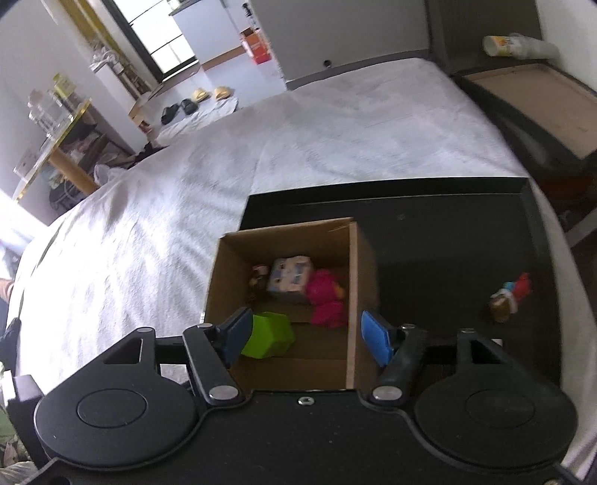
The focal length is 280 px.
Input: Roughly how far is pixel (218, 101) from pixel (202, 147) in the actual scene? [centimetres] Leave out the unit.
Output: 128.0
Input: Looking at this photo, is pixel (487, 348) or pixel (218, 101) farther from where the picture was taken?
Output: pixel (218, 101)
Input: How far apart are pixel (493, 48) and pixel (151, 43) in real space, point to point? [centimetres] Leave out the unit.
Output: 311.5
